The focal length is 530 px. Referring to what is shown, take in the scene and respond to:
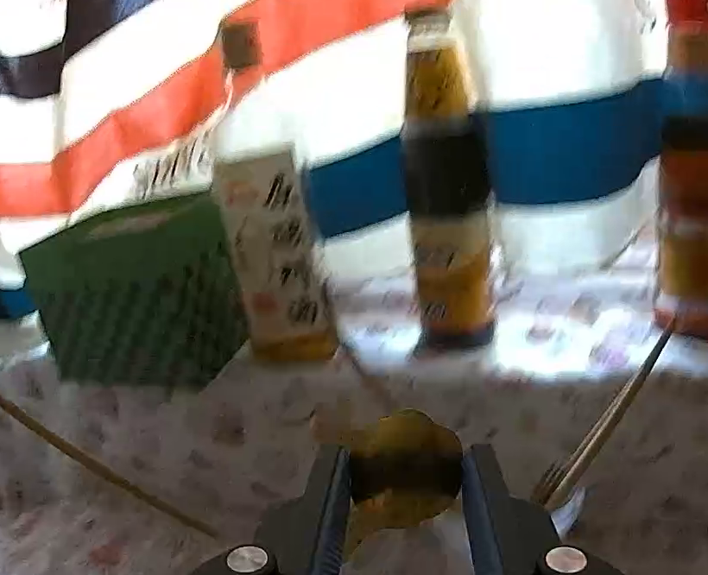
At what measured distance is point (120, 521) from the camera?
456mm

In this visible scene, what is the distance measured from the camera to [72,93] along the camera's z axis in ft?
1.31

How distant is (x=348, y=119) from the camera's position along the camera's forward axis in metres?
0.37

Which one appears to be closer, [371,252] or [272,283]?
[272,283]

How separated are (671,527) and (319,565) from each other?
0.40 meters

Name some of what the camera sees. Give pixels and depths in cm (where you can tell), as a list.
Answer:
- fork (604, 420)
- gold spoon (406, 496): 11.3 cm

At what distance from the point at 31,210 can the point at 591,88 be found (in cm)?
52.1

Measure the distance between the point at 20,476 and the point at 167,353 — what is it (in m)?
0.40

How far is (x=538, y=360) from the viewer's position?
350mm

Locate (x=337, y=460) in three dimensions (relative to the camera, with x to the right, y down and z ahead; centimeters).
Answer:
(-0.4, 3.7, 10.8)

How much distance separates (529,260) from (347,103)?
17.1 cm

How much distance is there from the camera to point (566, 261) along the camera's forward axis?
0.30m

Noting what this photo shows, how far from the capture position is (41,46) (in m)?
0.46

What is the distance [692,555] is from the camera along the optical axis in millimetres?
306

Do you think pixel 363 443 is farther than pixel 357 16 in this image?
No

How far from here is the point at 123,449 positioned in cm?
47.0

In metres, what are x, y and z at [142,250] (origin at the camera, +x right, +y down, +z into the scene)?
(-0.151, -0.027, 0.355)

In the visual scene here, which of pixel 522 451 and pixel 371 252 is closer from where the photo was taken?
pixel 522 451
